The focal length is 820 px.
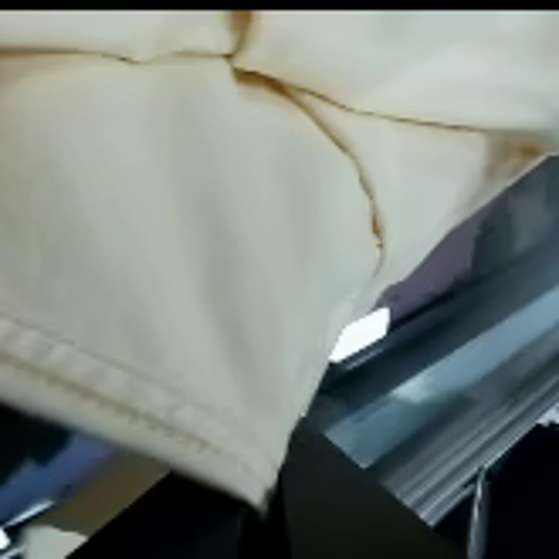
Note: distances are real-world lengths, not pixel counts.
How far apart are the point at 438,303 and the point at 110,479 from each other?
0.881 ft

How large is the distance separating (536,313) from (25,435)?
43.5 cm

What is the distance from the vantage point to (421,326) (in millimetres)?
513

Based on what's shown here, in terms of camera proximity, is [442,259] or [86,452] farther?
[442,259]

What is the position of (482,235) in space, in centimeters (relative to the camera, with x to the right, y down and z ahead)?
(13.4, -2.9, 54.2)

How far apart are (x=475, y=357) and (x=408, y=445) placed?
0.077 m

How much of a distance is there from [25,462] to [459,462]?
35.5 cm

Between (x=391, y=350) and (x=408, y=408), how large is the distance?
38 millimetres

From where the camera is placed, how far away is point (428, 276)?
19.86 inches

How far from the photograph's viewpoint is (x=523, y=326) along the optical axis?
606 mm

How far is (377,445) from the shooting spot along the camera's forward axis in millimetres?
477

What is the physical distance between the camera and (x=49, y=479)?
0.306 metres

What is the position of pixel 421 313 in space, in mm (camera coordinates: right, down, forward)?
(89, 21, 513)

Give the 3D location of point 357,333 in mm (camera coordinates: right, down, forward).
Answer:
(44, 31, 464)

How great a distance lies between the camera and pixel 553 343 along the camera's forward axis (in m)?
0.691

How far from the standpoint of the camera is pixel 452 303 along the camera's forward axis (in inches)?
21.14

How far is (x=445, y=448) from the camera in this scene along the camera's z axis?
567 millimetres

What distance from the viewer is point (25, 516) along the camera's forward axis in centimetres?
30.2

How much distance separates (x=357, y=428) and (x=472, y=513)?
17.8 centimetres
